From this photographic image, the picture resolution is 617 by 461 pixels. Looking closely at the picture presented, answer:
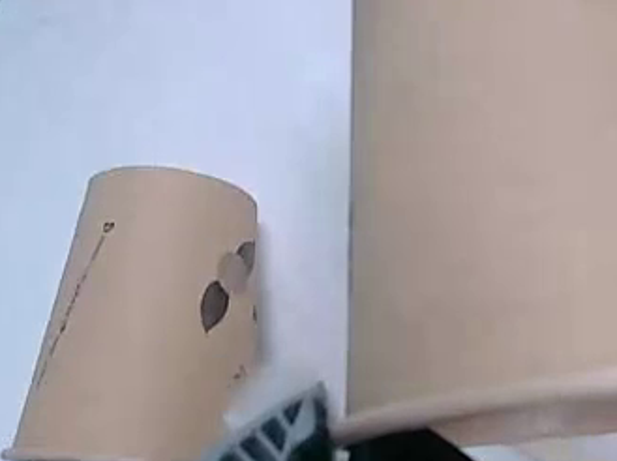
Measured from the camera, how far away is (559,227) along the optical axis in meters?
0.094

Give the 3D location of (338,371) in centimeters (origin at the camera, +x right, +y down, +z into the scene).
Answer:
(0.9, 4.3, 25.5)

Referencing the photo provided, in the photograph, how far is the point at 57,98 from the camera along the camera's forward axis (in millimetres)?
365

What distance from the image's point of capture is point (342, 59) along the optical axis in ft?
0.900

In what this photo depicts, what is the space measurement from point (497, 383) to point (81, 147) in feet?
0.937

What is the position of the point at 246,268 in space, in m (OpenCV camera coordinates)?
(-0.018, 0.012, 0.255)

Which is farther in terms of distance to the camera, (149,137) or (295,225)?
(149,137)

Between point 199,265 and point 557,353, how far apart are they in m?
0.164

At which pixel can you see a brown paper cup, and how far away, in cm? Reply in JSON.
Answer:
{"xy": [569, 148], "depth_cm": 9.7}

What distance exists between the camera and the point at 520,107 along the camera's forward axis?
0.102 meters

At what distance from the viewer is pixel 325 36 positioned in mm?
280

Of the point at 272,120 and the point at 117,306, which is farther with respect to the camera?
the point at 272,120

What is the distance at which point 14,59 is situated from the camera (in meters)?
0.389

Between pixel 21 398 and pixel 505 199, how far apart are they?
0.955ft

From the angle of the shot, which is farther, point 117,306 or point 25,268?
point 25,268

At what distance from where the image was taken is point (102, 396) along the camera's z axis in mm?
223

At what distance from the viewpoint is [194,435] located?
223 millimetres
